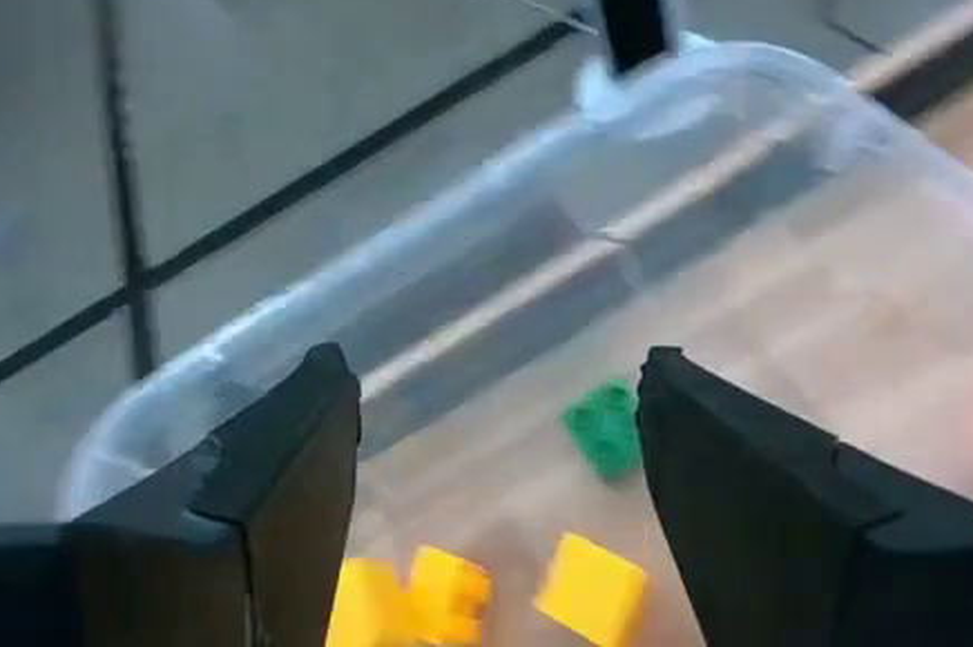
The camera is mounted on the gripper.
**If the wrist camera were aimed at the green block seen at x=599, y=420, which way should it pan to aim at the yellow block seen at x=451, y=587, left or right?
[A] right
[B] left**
[B]

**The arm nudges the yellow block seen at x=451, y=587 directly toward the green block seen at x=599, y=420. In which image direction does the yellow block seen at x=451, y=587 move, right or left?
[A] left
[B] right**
[B]

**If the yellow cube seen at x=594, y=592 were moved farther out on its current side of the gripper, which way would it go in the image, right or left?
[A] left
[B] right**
[B]

